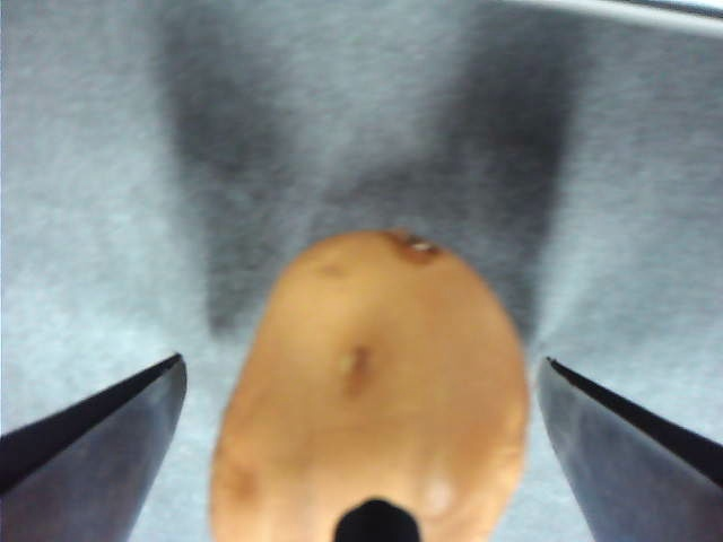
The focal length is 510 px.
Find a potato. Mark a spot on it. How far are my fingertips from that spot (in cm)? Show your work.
Where the fingertips would meet: pixel (370, 367), depth ≈ 13.4 cm
Potato: pixel (382, 386), depth ≈ 9.8 cm
Ahead = object depth - fingertip depth = 9.8 - 13.4 = -3.6 cm
Right of the fingertips ≈ 0.2 cm
Down from the fingertips ≈ -0.3 cm
Straight-line distance = sqrt(ahead^2 + right^2 + down^2) = sqrt((-3.6)^2 + 0.2^2 + (-0.3)^2) = 3.6 cm
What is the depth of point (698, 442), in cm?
9.0
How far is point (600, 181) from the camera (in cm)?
12.3
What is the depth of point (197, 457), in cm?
17.1
